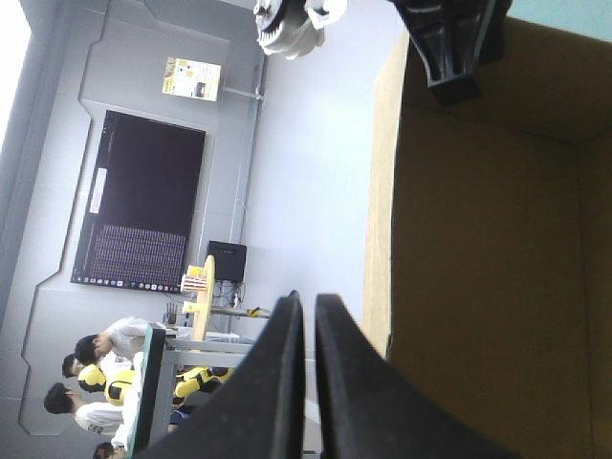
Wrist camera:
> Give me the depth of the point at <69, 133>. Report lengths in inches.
About 213.2 in from the camera.
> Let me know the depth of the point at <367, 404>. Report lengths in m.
I'd estimate 0.071 m.
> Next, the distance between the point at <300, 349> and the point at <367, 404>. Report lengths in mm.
That's roughly 30 mm.
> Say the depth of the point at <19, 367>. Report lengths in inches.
Approximately 190.9 in.
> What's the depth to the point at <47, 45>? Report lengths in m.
Roughly 5.441 m.
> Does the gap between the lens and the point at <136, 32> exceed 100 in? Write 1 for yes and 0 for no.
1
